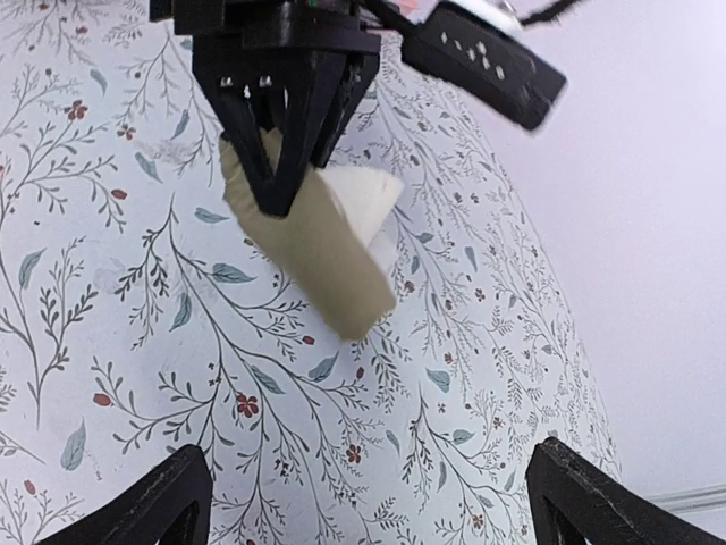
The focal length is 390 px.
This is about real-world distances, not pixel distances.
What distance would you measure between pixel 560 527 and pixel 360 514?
20.9 centimetres

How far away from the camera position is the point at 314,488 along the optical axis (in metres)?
0.23

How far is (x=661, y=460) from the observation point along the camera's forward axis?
0.49 m

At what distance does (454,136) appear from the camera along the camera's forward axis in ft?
1.72

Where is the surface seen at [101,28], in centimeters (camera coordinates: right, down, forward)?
(-23.3, -21.3, 24.1)

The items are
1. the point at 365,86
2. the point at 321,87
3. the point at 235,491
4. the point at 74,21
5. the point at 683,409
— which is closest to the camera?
the point at 321,87

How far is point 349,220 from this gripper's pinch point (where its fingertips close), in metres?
0.11

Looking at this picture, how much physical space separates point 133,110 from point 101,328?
16.7cm

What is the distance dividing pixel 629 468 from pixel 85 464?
31.18 inches

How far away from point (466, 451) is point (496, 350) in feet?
0.41

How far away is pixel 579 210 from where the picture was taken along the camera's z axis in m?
0.53

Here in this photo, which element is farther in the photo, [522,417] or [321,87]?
[522,417]

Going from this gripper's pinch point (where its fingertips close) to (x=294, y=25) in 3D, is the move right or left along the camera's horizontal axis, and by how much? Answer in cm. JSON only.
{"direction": "left", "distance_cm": 2.3}

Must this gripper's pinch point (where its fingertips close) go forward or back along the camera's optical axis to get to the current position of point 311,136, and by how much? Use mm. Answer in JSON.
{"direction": "forward", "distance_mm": 51}

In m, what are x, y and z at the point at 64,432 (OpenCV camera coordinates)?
(-0.164, 0.089, 0.154)

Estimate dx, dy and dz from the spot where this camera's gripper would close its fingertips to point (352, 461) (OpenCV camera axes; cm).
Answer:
(-1.1, 8.6, 16.3)

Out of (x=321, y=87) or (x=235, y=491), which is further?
(x=235, y=491)

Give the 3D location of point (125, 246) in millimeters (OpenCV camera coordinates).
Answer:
(-152, -14, 213)

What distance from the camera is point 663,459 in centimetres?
48.5

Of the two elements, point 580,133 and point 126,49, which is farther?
point 580,133

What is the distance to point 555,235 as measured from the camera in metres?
0.56

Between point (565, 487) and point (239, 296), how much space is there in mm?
225

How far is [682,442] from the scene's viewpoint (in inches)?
18.02

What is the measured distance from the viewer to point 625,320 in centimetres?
51.0

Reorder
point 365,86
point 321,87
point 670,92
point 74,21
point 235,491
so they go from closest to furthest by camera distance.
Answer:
point 321,87 < point 365,86 < point 235,491 < point 74,21 < point 670,92

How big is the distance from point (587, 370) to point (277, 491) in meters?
0.54

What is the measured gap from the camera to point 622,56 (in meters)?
0.41
